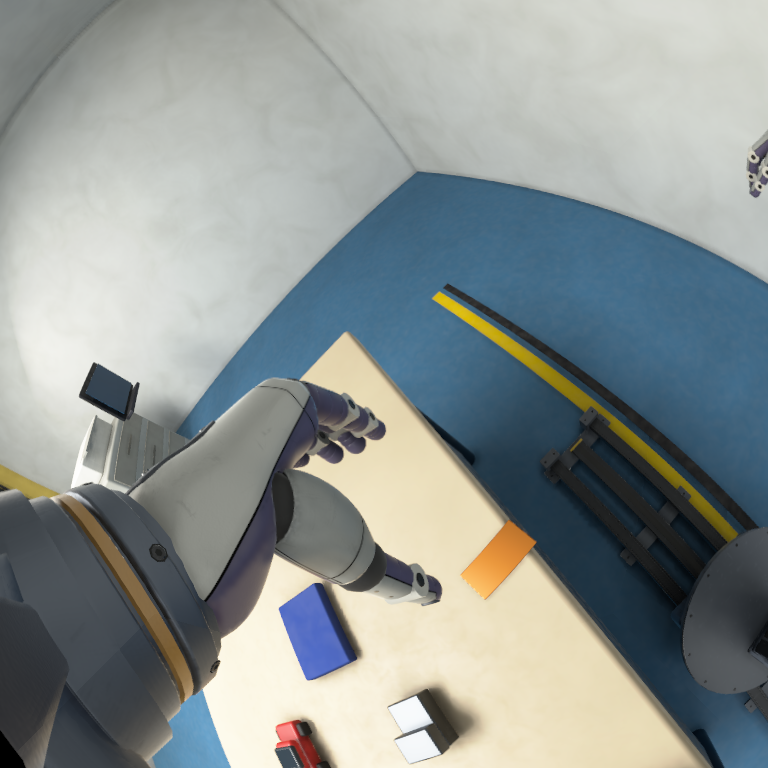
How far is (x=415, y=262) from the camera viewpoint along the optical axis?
215.7 cm

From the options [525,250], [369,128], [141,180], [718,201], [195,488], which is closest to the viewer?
[195,488]

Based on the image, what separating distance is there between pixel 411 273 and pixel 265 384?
2131 millimetres

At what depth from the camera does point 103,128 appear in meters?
1.443

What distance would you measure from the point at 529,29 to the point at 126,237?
120.77 inches

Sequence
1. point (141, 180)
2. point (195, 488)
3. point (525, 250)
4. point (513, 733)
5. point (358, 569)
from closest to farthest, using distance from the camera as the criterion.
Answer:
point (195, 488), point (358, 569), point (513, 733), point (525, 250), point (141, 180)

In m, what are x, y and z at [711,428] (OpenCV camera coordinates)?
(1.141, 0.155, 0.783)

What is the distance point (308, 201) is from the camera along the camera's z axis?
8.766 feet

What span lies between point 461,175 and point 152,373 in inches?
133.51

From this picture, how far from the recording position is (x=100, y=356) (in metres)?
2.451

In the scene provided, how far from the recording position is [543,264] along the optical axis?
154.3 centimetres

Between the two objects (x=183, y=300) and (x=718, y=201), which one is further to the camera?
(x=183, y=300)

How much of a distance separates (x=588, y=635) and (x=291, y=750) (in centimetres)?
49.3

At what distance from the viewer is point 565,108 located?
1.074 m

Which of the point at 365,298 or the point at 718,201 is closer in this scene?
the point at 718,201

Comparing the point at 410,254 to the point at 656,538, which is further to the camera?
the point at 410,254

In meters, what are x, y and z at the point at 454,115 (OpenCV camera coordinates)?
(0.474, -1.807, 1.751)

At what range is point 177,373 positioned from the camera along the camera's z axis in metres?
2.974

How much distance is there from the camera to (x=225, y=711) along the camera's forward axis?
1.465ft

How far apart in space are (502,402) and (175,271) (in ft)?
9.083

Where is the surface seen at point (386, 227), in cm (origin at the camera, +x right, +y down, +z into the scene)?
(2.1, -130.9, 263.5)

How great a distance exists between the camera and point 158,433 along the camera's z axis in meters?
2.582

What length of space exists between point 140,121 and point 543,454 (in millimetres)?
3424
